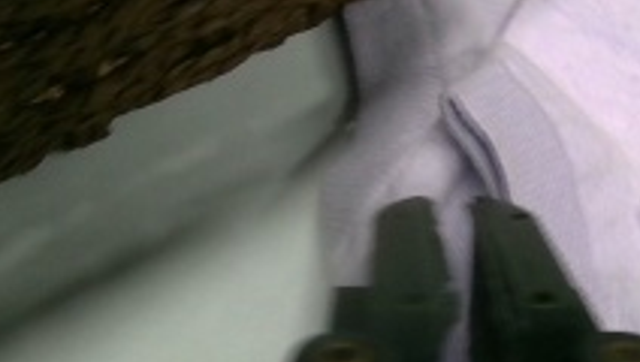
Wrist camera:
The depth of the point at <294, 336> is 12.2cm.
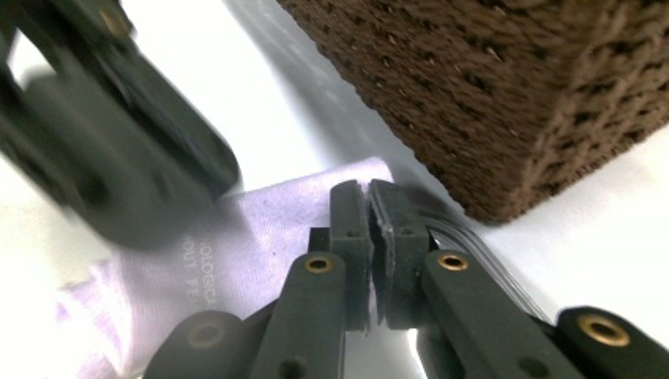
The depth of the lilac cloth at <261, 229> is 9.2cm.
